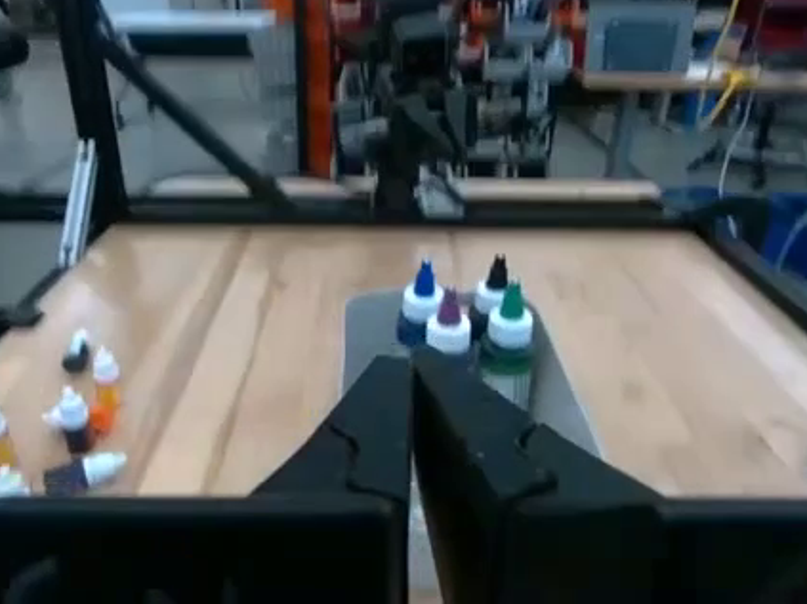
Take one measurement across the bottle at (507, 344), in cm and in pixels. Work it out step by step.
Physical size ≈ 3.2 cm
Opposite edges: (482, 343), (534, 347)
Size in pixels = √((534 - 482)² + (347 - 343)²) = 52 px
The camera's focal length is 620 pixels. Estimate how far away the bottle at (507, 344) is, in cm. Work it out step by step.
Depth = focal length · physical size / size in pixels = 620 · 3.2 / 52 = 38.2 cm
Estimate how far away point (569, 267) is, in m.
0.666
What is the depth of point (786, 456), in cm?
41.5
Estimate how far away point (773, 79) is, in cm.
204.7
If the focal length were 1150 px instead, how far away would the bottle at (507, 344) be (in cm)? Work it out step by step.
Depth = focal length · physical size / size in pixels = 1150 · 3.2 / 52 = 70.8 cm
